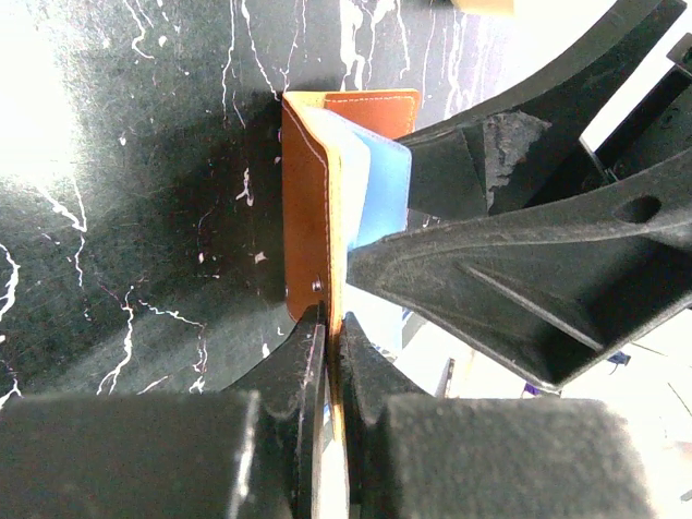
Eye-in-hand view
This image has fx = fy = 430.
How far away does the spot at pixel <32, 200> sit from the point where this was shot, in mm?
102 millimetres
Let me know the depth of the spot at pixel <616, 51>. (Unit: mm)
140 millimetres
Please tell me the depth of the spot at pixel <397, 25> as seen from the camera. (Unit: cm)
21.6 centimetres
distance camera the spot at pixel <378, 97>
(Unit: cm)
19.8 centimetres
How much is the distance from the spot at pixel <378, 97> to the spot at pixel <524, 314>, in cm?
11.8 centimetres
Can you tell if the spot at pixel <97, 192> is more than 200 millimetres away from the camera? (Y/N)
N
